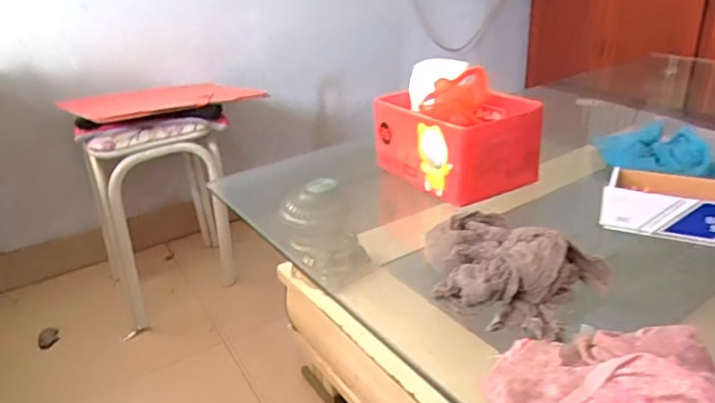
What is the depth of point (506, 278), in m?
0.577
